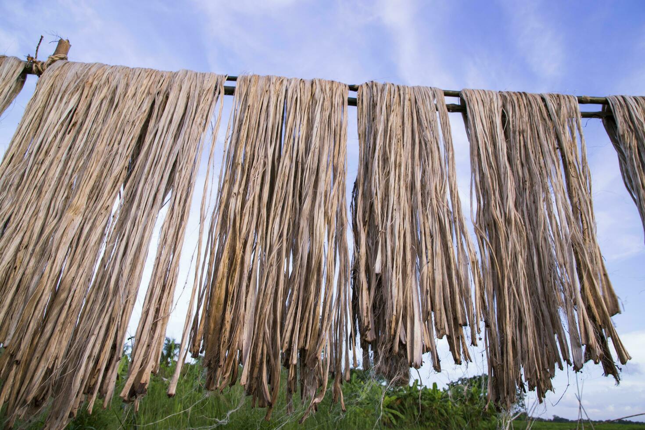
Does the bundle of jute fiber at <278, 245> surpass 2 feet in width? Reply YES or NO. NO
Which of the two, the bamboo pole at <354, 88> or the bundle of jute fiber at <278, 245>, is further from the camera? the bamboo pole
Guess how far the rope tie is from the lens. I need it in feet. 8.2 feet
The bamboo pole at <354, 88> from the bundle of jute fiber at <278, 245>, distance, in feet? 2.7 feet
